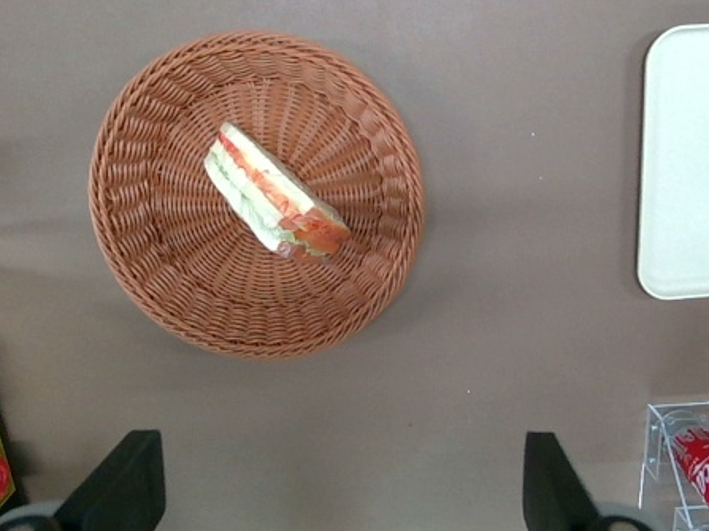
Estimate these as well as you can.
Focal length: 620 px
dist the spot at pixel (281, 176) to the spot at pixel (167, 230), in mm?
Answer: approx. 165 mm
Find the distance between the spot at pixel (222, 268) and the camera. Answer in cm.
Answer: approx. 60.8 cm
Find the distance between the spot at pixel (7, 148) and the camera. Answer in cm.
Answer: approx. 59.3 cm
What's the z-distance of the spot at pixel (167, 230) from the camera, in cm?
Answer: approx. 59.9 cm
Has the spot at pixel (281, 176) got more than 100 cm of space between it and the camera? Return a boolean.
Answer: false
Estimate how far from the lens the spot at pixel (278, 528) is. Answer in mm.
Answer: approx. 708 mm
